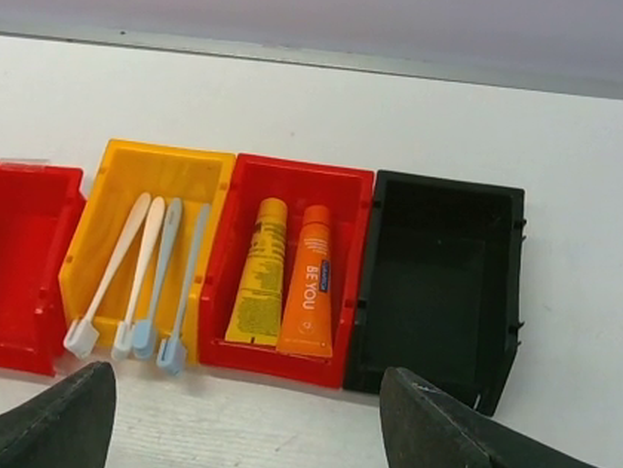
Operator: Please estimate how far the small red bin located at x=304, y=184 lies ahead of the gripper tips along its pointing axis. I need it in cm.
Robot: roughly 33.5cm
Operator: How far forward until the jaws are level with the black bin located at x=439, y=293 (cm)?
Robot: roughly 26.6cm
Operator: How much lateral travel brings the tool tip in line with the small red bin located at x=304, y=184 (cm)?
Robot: right 4.6cm
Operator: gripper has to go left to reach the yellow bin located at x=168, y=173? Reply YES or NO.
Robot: YES
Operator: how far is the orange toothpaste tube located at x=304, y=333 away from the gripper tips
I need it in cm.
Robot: roughly 33.3cm
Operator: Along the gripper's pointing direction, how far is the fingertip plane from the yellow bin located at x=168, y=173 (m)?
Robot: roughly 0.365m
